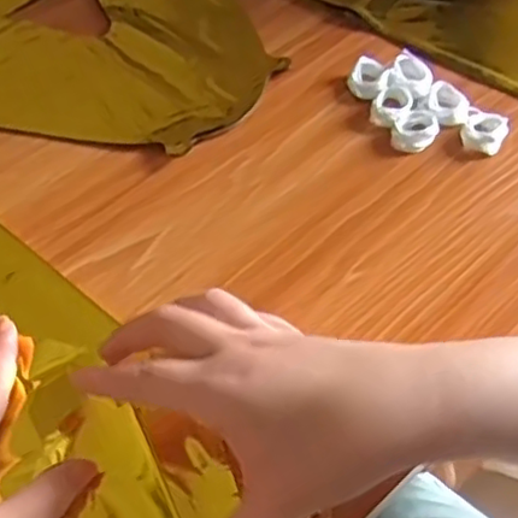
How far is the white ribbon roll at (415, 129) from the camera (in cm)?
48.5
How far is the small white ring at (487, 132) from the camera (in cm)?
48.6
